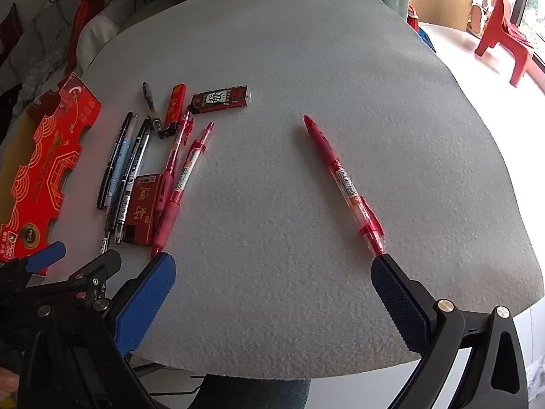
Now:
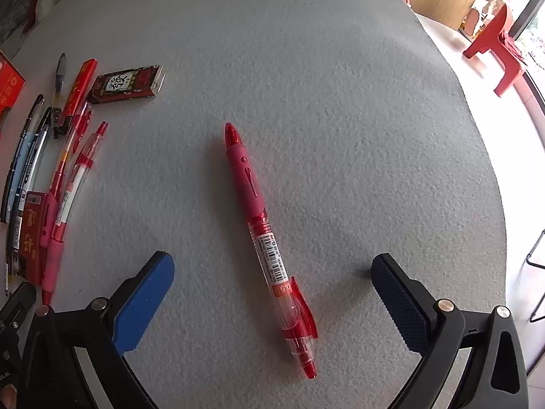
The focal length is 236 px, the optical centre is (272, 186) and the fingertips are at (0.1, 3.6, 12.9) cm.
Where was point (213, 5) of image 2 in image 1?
[268, 42]
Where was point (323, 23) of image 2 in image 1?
[350, 48]
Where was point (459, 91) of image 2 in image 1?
[452, 79]
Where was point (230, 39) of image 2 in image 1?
[291, 65]
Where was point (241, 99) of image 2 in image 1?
[309, 103]
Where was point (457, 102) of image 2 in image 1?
[451, 87]
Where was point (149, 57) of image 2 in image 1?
[233, 81]
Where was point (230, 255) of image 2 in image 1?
[319, 189]
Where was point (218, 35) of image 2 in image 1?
[282, 64]
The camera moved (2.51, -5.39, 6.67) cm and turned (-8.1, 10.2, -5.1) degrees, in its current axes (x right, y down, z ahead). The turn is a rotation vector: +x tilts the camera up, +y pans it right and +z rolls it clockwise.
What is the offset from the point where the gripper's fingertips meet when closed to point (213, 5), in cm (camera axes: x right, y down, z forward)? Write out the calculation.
Match in image 1: (268, 42)
Lens distortion: too large to triangulate
Estimated depth ≈ 17.0 cm
Right of the camera ≈ -5.6 cm
Down from the camera ≈ -17.1 cm
Offset = (right, down, depth) - fingertips = (-5.6, -17.1, 17.0) - (0.1, 3.6, 12.9) = (-5.7, -20.7, 4.1) cm
Is that point where the fingertips would close? no
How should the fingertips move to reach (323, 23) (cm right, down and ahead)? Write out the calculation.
Match in image 1: (350, 48)
Lens distortion: too large to triangulate
Estimated depth ≈ 16.1 cm
Right of the camera ≈ 4.3 cm
Down from the camera ≈ -13.7 cm
Offset = (right, down, depth) - fingertips = (4.3, -13.7, 16.1) - (0.1, 3.6, 12.9) = (4.2, -17.3, 3.2) cm
Is that point where the fingertips would close? no
